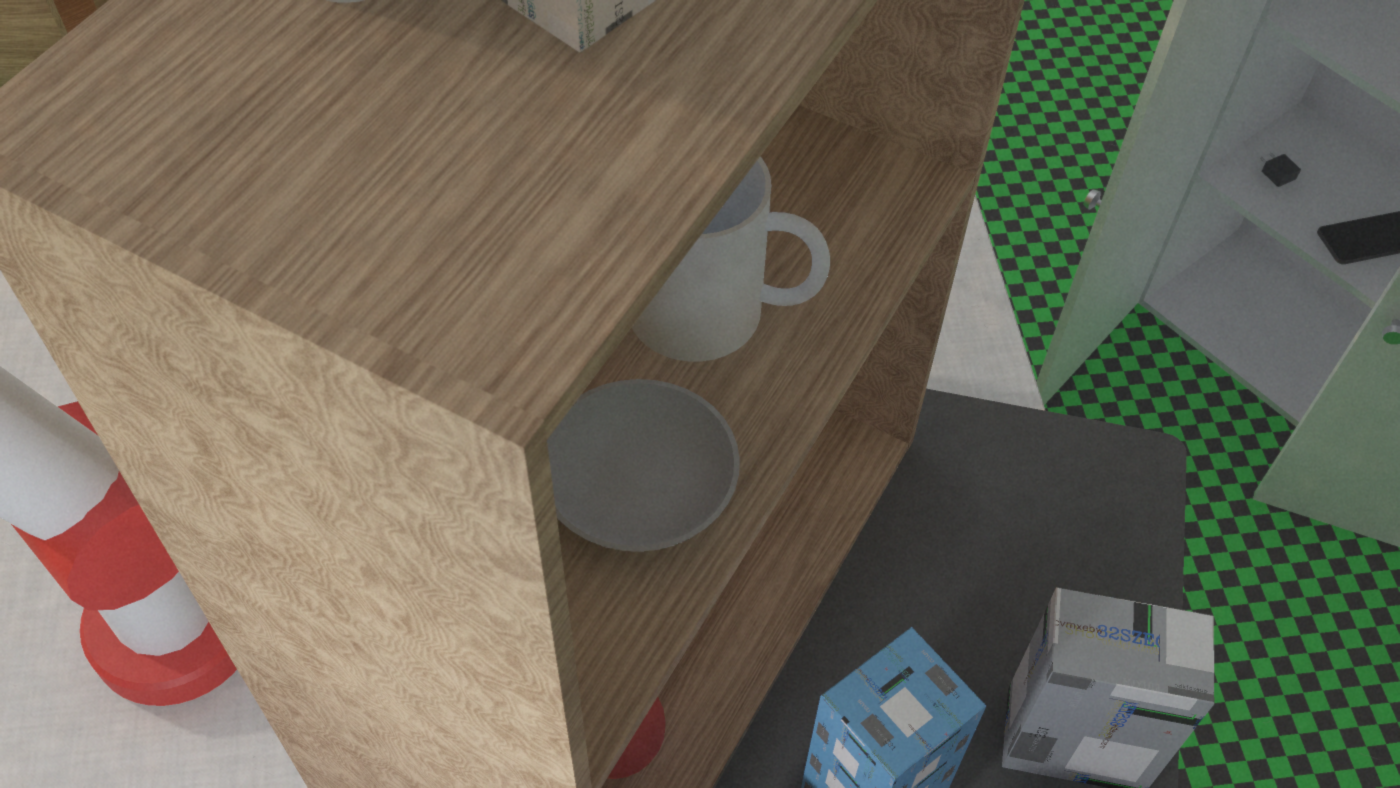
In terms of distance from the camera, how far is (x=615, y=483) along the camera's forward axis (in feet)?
2.526

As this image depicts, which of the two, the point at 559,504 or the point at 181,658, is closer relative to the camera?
the point at 559,504

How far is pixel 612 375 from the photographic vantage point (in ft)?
2.679

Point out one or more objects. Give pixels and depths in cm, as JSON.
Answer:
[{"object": "box", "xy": [1108, 690], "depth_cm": 89.4}]

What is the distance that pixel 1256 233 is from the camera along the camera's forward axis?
243.7 centimetres

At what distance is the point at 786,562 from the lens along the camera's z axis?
1.105 meters

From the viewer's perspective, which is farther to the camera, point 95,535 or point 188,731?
point 188,731

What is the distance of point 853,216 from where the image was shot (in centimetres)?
89.1

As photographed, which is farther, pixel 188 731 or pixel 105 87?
pixel 188 731

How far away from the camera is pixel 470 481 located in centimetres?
44.8

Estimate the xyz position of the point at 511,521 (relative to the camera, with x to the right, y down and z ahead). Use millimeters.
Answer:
(-60, 41, 455)

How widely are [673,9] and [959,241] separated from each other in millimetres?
481

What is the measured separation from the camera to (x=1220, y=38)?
1787 mm

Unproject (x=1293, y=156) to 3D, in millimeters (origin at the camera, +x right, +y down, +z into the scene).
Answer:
(899, -360, 2150)

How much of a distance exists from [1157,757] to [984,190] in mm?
1690

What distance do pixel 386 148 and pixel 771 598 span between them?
671 millimetres

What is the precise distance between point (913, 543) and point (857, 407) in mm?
122

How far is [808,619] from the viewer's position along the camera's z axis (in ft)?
3.537
